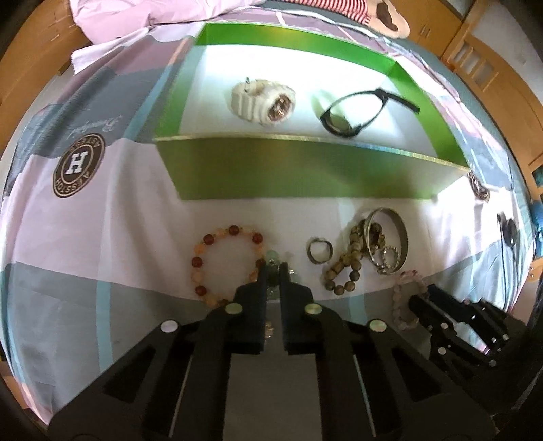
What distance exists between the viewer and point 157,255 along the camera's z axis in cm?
13.5

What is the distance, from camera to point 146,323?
115mm

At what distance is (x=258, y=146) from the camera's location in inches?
4.06

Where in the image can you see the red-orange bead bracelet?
[226, 261]

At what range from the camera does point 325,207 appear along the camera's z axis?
0.17 metres

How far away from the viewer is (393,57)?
0.39 meters

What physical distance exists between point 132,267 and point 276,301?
110mm

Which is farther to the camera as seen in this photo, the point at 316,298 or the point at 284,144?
the point at 316,298

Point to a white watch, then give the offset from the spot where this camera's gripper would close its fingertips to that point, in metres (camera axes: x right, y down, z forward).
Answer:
(263, 101), offset (-0.007, -0.134, 0.030)

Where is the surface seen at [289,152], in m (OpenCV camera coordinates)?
(0.010, -0.035, 0.111)

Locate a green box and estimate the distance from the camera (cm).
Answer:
(305,176), 13.7 cm

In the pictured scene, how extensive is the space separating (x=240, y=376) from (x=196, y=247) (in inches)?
3.91

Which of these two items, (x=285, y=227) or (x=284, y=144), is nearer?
(x=284, y=144)

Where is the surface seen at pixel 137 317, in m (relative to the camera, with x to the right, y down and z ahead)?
(-0.096, 0.073, 0.115)

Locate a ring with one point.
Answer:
[319,250]

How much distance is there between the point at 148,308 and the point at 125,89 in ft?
0.88

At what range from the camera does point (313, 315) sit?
7.4cm

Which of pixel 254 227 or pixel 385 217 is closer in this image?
pixel 254 227

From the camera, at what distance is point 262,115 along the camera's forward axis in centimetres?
17.0

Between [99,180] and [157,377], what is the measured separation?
7.20 inches

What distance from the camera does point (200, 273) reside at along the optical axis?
0.448 feet
